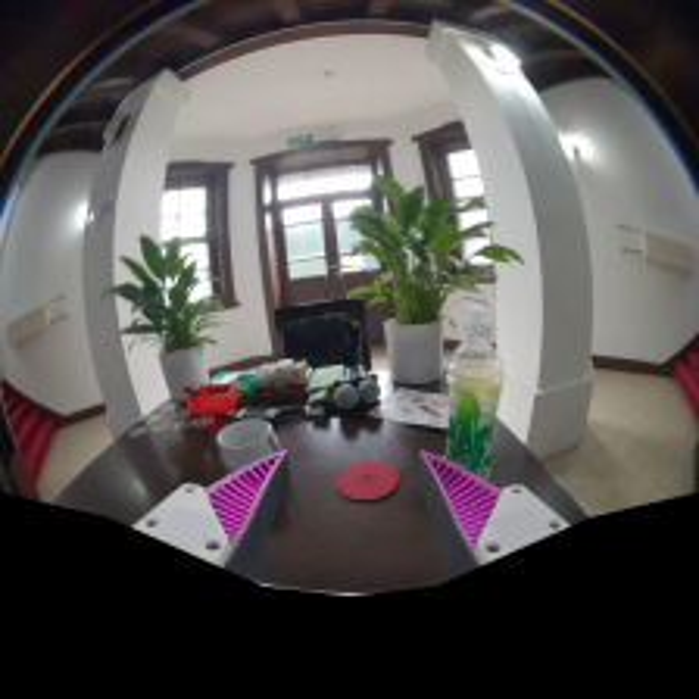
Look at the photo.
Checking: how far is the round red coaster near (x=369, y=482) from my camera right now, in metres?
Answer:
0.39 meters
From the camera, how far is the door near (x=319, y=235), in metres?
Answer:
3.55 meters
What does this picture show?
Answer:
A wide fisheye view from a gripper shows a dark table with potted plants, a mug, a bottle and other items on it, in a white-walled room with wood-framed windows and doors.
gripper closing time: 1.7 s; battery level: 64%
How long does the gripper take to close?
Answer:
The gripper takes 1.7 s to close.
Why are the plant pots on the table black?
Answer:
They aren't black; they're white.
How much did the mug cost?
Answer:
The photo can't show its price.
